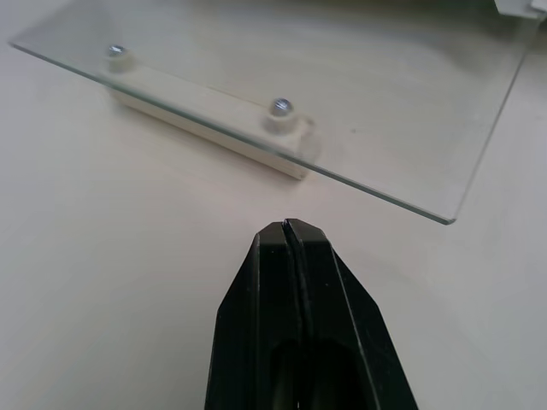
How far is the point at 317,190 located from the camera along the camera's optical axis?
0.14 m

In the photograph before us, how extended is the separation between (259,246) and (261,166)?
0.264 ft

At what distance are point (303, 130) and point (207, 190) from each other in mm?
49

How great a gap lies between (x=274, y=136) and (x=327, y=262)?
0.08 metres

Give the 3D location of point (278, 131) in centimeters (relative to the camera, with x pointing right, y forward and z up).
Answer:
(0.4, 14.1, 3.0)

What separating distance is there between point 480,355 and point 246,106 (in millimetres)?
126

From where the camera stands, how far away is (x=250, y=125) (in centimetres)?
14.5

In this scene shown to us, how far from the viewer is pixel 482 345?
97 mm

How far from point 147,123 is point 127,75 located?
2.6 cm

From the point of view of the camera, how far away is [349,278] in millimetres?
68

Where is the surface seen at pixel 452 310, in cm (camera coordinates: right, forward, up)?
(5.7, 10.3, -3.3)

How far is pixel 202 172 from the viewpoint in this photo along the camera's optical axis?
0.15 meters

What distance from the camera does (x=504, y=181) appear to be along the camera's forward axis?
11.4 cm

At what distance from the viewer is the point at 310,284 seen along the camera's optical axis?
65 mm

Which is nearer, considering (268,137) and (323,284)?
(323,284)

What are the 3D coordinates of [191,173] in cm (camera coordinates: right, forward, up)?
(-3.6, 15.7, 1.4)

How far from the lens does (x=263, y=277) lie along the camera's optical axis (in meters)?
0.07

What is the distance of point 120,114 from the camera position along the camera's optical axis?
18.9 centimetres

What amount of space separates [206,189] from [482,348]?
0.12 meters
